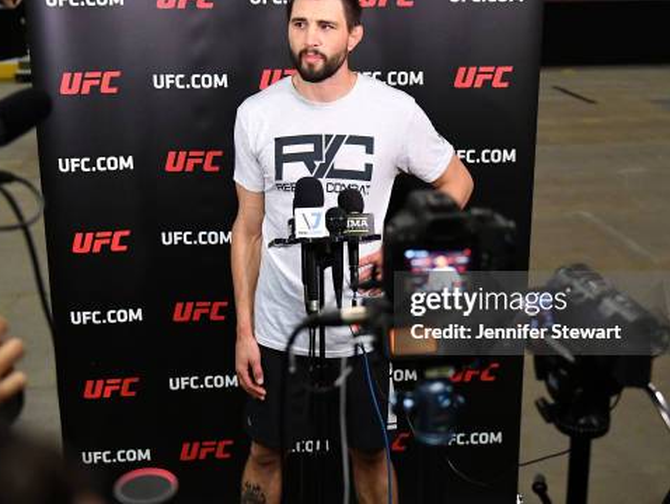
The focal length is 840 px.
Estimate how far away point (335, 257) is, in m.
2.104
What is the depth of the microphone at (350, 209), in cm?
210.0
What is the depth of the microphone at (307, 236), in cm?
216.6
